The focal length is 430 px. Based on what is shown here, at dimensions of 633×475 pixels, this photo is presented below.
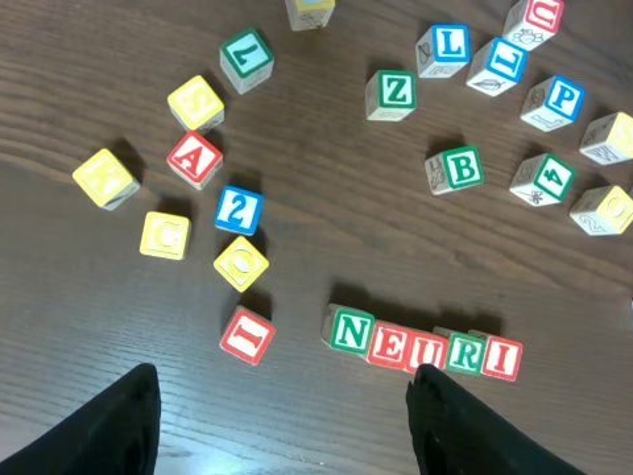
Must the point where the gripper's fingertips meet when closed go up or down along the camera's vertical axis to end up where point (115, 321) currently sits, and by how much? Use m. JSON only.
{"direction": "down", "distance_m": 0.029}

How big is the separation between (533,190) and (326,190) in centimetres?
16.8

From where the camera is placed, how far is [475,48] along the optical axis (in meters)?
0.382

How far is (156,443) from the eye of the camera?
0.091 metres

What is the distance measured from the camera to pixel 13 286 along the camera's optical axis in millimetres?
295

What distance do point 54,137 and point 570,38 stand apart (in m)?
0.447

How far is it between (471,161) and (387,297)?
4.93 inches

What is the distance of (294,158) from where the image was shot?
1.127 ft

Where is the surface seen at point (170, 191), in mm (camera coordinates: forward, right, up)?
(322, -112, 35)

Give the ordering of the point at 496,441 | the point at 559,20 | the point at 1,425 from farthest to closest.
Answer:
the point at 559,20 > the point at 1,425 > the point at 496,441

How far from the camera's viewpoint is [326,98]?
351 mm

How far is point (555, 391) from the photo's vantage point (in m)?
0.383

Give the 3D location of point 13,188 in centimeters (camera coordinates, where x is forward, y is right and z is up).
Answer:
(29.7, -22.4, 3.7)

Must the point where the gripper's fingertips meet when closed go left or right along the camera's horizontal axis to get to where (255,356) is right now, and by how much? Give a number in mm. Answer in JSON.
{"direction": "left", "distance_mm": 35}

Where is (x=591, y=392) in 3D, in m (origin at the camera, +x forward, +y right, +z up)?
(0.390, 0.238, -0.135)

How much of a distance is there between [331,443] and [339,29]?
13.24 inches

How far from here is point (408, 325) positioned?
1.174 feet

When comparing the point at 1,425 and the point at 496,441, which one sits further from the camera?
the point at 1,425

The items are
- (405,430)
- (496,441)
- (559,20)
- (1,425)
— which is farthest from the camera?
(559,20)

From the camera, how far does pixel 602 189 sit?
0.379 meters

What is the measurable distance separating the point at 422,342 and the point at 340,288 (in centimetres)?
7.3

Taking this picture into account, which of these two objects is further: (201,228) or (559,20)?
(559,20)

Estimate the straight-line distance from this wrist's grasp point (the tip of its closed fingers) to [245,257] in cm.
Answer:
21.2

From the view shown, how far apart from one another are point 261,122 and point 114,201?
0.421ft

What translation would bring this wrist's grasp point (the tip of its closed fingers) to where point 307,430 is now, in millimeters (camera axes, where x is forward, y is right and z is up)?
(242, 2, -118)

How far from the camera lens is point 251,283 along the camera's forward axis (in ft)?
0.991

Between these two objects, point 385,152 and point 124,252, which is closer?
point 124,252
